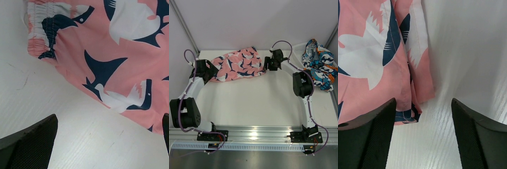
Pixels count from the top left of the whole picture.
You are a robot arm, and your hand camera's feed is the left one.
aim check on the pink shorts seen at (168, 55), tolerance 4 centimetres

no

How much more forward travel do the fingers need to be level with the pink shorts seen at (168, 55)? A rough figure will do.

12 centimetres

